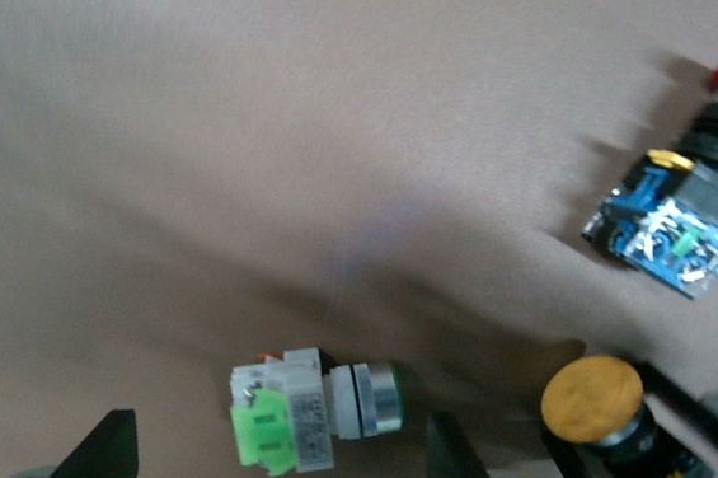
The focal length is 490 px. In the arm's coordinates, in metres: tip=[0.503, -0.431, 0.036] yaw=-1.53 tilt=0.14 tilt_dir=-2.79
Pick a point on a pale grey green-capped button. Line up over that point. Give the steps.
Pale grey green-capped button: at (311, 413)
Spot straight below the gripper: (285, 420)
Offset right in the picture: about 0.010 m
Offset up in the picture: about 0.003 m
Picture right, in the arm's axes = (cos(yaw), sin(yaw)) = (cos(-1.53), sin(-1.53)) = (0.041, -0.999)
Picture up, in the arm's axes = (-sin(yaw), cos(yaw)) = (0.999, 0.041)
Move = offset right * picture right + offset up * picture up = 0.010 * (0.041, -0.999) + 0.003 * (0.999, 0.041) = (0.003, -0.010) m
Target = tip + move = (0.503, -0.431) + (0.003, -0.010) = (0.506, -0.441) m
Distance to move = sqrt(0.003^2 + (-0.010)^2) = 0.010 m
Lined up before moving (within 0.02 m)? 0.010 < 0.02, so yes
